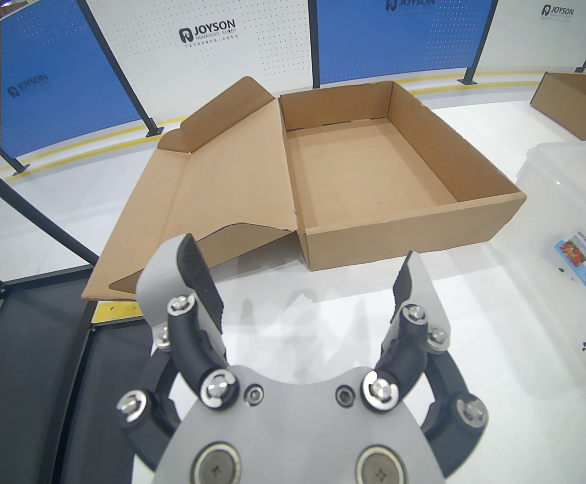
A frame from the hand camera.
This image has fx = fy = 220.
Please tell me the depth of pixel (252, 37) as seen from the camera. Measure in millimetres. ~1437mm
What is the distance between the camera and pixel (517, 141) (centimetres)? ~34.4cm
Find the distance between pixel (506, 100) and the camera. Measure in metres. ~1.593m
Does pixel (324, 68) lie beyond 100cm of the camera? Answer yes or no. Yes
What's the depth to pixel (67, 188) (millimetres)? ~1447mm
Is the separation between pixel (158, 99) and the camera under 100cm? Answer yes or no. No
